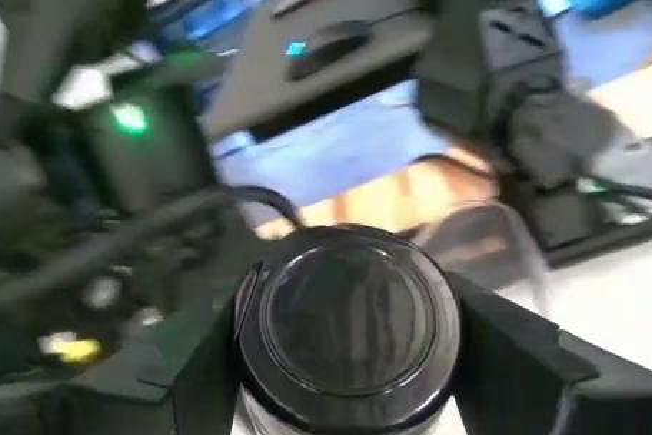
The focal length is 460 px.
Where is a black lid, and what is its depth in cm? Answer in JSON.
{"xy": [351, 332], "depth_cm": 8.5}
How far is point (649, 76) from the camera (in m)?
0.403
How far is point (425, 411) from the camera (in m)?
0.079
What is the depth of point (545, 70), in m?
0.248
